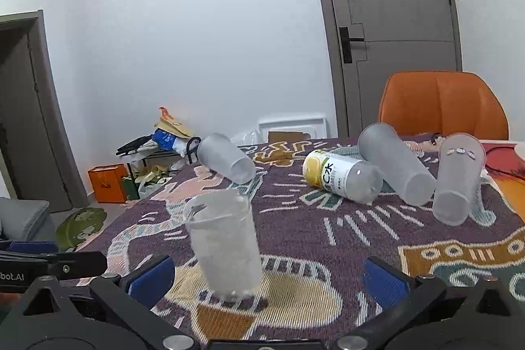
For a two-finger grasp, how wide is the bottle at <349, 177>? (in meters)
0.058 m
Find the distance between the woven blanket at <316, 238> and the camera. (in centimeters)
About 37.4 cm.
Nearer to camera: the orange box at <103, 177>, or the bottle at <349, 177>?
The bottle, by the look of it.
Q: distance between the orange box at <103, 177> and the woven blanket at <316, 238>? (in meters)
It's about 2.526 m.
